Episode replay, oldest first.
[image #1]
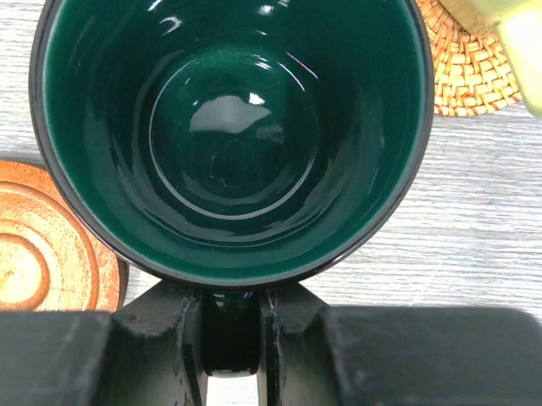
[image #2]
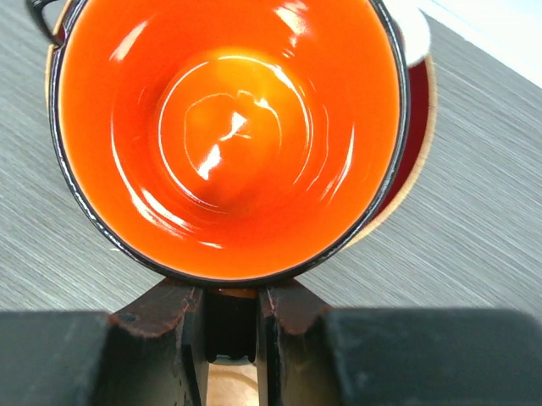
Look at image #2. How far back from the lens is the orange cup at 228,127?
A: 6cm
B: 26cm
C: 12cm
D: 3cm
C: 12cm
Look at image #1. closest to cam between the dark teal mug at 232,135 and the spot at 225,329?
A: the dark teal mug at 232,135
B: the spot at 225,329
B: the spot at 225,329
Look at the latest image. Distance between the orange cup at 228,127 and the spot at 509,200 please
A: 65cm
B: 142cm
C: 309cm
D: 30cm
D: 30cm
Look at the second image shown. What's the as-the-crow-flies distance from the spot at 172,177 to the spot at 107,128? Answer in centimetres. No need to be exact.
3cm.
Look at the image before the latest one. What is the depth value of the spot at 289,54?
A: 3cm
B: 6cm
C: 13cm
C: 13cm
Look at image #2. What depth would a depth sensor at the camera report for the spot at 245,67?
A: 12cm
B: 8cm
A: 12cm
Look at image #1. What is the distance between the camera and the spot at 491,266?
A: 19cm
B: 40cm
A: 19cm
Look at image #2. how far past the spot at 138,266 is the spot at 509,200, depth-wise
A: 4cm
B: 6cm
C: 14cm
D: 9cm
B: 6cm
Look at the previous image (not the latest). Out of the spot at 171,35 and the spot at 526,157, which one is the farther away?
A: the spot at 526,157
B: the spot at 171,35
A: the spot at 526,157
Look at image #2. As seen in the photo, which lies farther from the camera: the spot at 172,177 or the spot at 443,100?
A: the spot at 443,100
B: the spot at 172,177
A: the spot at 443,100
